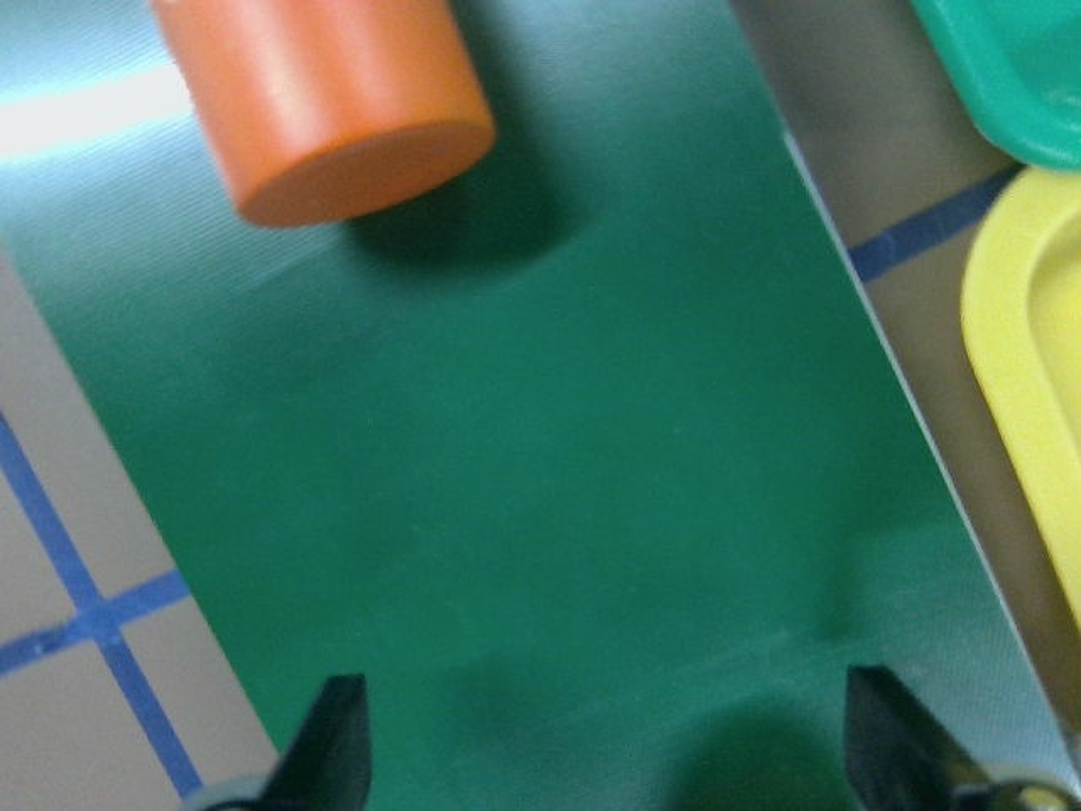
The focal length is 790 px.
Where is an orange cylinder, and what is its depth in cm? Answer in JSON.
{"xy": [320, 100], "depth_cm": 11.0}
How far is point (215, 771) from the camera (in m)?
0.255
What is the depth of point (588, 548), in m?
0.156
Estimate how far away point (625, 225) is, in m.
0.146
